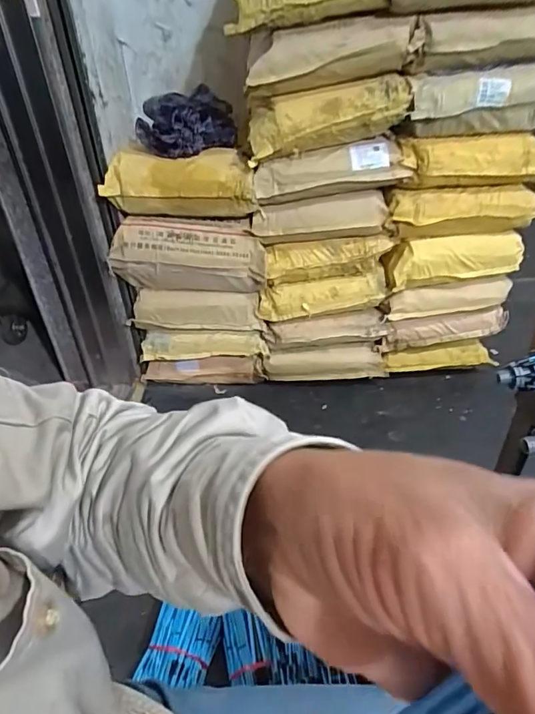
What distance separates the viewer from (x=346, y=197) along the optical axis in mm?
1323

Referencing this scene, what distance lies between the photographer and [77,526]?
0.794 ft

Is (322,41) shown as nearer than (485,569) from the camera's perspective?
No

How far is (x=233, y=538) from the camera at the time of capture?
137 millimetres

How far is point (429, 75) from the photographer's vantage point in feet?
3.850

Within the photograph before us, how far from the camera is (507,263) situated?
138.5 centimetres

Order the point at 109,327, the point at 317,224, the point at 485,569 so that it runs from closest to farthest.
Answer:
1. the point at 485,569
2. the point at 317,224
3. the point at 109,327

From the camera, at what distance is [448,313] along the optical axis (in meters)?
1.480

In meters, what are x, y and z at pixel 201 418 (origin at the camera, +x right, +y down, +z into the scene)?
(-0.030, 0.028, 0.211)

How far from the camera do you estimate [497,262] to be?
1374 mm

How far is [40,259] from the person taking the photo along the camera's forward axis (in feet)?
4.529

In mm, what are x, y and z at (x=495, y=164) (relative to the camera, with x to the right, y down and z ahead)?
(609, -513, 1233)

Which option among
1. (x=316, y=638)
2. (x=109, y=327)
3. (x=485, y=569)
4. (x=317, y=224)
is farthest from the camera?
(x=109, y=327)

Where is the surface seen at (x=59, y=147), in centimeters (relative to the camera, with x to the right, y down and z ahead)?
(-52.8, -53.2, 117.1)

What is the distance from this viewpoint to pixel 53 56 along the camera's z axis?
3.494 feet

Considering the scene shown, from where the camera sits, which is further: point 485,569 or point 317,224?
point 317,224

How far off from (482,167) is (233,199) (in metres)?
0.680

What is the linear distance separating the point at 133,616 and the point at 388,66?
4.254 ft

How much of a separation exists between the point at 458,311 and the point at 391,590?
1.513 metres

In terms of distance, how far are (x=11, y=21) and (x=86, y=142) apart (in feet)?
0.896

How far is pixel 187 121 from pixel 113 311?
609mm

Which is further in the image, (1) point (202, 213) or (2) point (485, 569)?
(1) point (202, 213)

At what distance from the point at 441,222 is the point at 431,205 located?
0.207 feet
